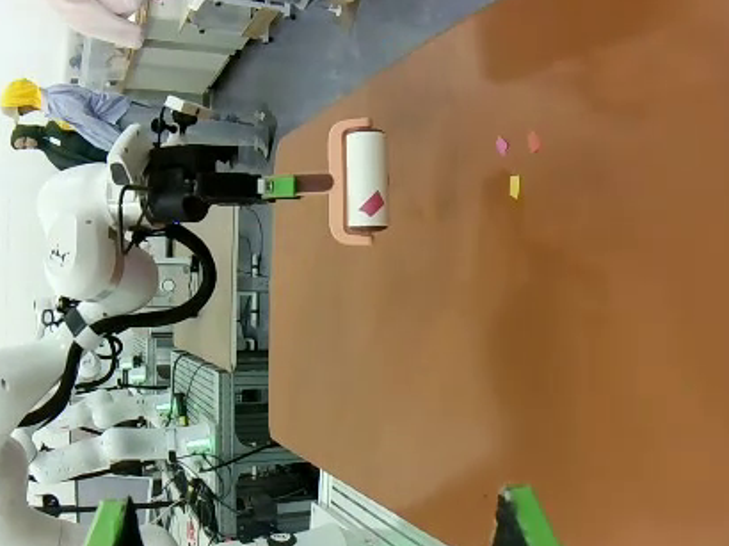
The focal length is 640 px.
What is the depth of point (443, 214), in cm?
73.7
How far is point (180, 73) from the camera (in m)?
3.631
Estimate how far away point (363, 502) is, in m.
1.121
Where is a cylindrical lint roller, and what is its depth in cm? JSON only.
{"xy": [367, 150], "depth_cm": 65.8}
